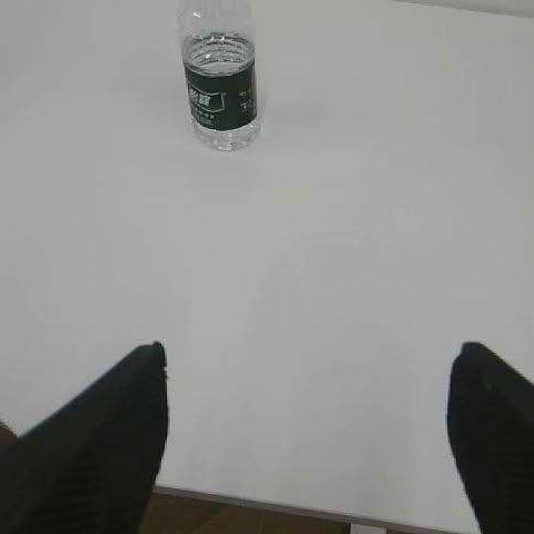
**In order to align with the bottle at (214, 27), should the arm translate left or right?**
left

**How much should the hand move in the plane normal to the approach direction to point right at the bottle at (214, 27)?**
6.2 centimeters left, 5.3 centimeters up

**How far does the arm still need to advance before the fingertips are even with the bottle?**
around 34.3 centimeters

